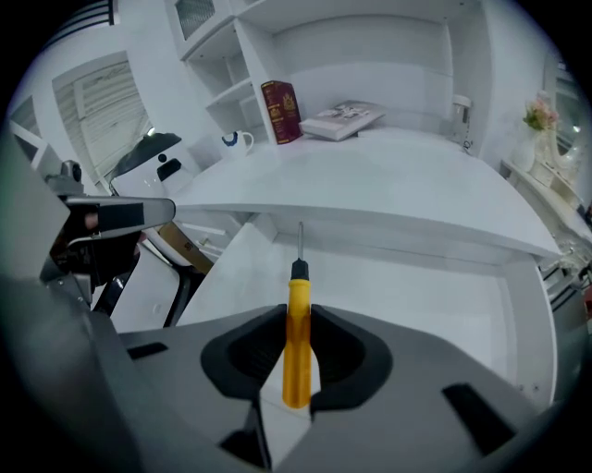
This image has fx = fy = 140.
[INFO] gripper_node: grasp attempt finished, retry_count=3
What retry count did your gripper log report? The log reported a retry count of 3.
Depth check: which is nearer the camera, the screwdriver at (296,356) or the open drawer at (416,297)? the screwdriver
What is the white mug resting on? The mug is resting on the white desktop.
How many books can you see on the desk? I can see two books on the desk.
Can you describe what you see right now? My gripper is holding a yellow and black screwdriver over an open, empty-looking white drawer in a white desk, with books and a mug on the desktop.
